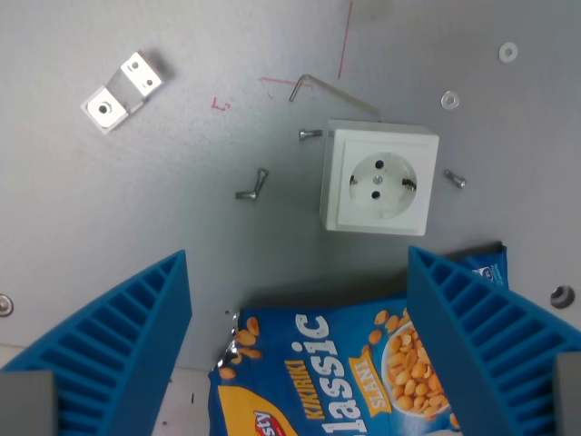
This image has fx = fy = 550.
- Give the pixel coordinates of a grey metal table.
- column 136, row 219
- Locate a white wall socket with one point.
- column 377, row 179
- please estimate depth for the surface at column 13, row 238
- 15.1 inches.
